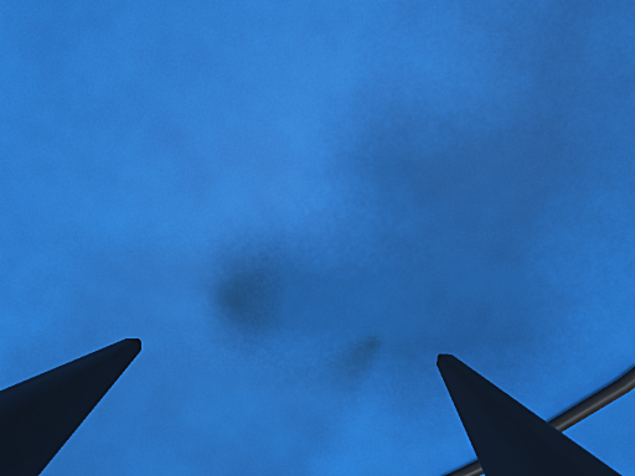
1. wrist camera vertical offset from the gripper's centerline to the surface at <590, 216>
No need to be exact. Don't use digits.
Four centimetres up
2. Which one are the fingertips closer to: the surface at <87, 182> or the surface at <213, 408>?
The surface at <213, 408>
3. how far ahead along the gripper direction is the surface at <590, 216>
No need to be exact. Don't use digits.
Five centimetres
4. How far must I translate sideways so my jaws align with the surface at <590, 216>? No need to be exact. Don't use digits.
Twelve centimetres to the right
